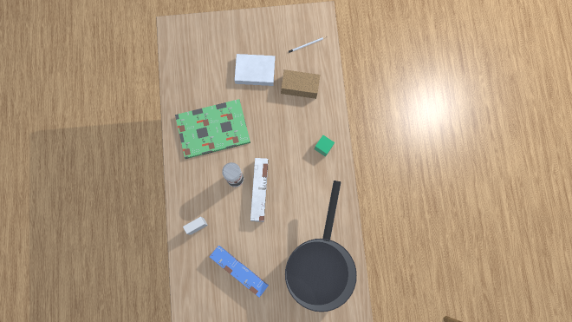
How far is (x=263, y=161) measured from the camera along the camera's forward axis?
138.4cm

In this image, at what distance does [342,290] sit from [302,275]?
0.13 metres

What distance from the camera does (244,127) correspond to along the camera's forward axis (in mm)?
1428

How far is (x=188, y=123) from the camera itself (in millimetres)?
1427

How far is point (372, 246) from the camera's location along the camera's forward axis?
6.548ft

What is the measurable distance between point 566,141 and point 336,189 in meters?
1.43

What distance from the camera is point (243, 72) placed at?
4.756ft

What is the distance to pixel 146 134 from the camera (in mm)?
2078

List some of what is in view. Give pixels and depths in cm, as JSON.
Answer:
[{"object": "book", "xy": [212, 128], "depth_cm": 142.5}, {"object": "box", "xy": [255, 69], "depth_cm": 145.2}, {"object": "block", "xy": [324, 145], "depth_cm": 139.3}]

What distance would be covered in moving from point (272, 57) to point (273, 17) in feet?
0.52

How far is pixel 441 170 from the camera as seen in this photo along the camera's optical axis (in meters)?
2.07

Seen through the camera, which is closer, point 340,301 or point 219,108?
point 340,301

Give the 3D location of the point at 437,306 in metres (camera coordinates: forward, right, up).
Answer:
(1.950, 0.655, -0.631)

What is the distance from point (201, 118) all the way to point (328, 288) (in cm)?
65.9

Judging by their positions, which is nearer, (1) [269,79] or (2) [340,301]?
(2) [340,301]

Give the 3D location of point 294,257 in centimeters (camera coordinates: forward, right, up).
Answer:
(136.1, 2.5, -29.3)

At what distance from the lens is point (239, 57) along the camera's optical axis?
1.46 meters
